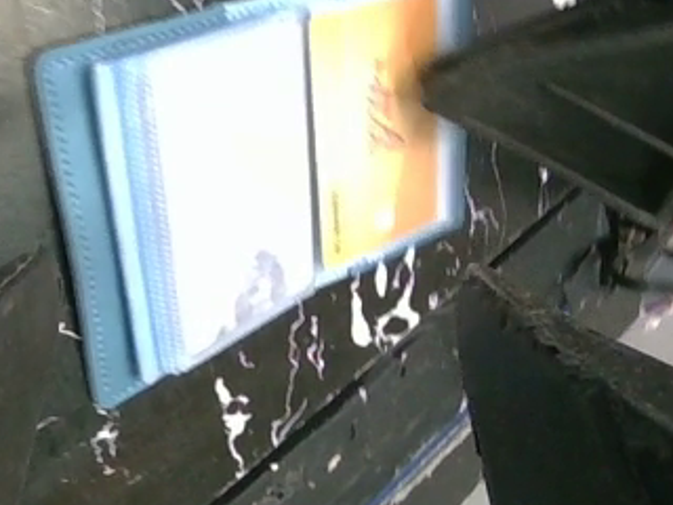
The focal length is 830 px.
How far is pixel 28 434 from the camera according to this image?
0.413ft

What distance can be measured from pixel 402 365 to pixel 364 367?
3.2 cm

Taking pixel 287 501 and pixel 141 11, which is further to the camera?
pixel 287 501

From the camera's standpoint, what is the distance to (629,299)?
535 millimetres

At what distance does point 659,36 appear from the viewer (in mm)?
228

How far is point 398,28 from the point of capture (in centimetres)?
26.3

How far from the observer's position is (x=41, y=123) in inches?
7.52

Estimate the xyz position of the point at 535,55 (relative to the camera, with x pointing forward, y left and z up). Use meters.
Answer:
(0.245, -0.059, 0.058)

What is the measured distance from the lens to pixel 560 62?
0.801ft

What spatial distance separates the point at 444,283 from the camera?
0.358 meters

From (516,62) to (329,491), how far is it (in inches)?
7.47

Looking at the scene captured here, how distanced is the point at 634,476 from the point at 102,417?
186mm

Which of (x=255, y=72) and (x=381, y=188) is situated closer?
(x=255, y=72)

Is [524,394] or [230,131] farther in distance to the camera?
[230,131]

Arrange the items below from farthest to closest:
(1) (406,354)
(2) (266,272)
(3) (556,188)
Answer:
(3) (556,188) → (1) (406,354) → (2) (266,272)

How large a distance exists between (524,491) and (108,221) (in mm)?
135

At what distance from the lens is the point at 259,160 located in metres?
0.235

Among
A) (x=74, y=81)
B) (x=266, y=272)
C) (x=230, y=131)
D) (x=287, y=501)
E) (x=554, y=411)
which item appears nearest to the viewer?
(x=554, y=411)

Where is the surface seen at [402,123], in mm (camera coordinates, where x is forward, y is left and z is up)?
(279, -22, 44)

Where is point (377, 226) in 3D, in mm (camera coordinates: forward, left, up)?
(287, -14, 9)

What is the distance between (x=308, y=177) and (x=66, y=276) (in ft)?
0.264

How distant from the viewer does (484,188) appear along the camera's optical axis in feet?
1.173

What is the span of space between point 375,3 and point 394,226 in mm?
80
